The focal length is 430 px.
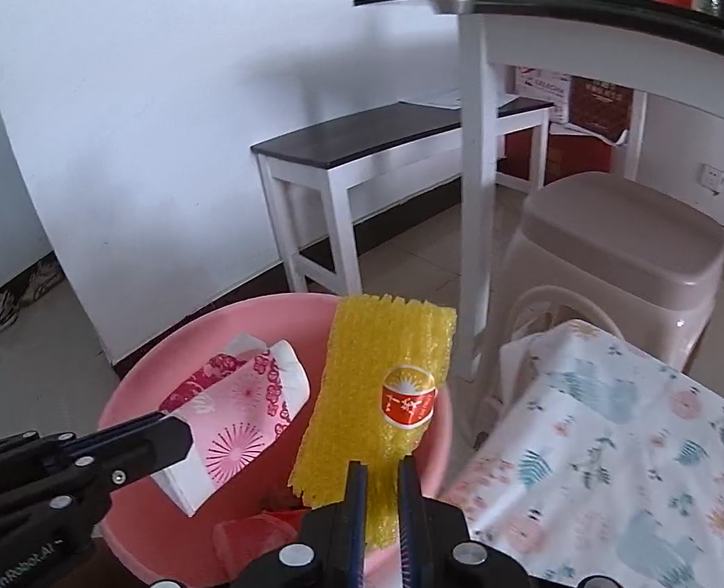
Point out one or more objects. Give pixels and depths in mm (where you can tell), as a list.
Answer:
- yellow foam-mesh fruit sleeve [378,382]
- low dark-topped white bench [378,133]: 945 mm
- beige plastic stool [621,250]: 429 mm
- round orange-red sticker [410,399]: 116 mm

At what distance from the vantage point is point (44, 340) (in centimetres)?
127.8

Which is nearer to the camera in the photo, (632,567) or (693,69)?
(632,567)

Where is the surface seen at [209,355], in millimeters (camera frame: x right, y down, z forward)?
(-118, 45, 315)

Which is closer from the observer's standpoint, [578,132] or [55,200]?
[55,200]

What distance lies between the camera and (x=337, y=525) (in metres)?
0.08

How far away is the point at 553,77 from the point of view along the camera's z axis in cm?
136.3

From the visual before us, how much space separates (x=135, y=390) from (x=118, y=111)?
74.8 centimetres

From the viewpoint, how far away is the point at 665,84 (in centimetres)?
35.9

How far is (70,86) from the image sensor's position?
25.35 inches

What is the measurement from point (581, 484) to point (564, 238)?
348 millimetres

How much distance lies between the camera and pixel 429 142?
0.94 meters

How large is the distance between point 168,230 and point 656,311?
3.148 feet

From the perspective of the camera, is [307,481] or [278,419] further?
[278,419]

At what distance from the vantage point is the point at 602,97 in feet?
4.13

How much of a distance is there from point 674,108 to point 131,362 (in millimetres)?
1940

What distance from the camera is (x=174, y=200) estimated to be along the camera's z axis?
915 millimetres

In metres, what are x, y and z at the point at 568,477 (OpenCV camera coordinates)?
(0.119, 0.102, 0.210)
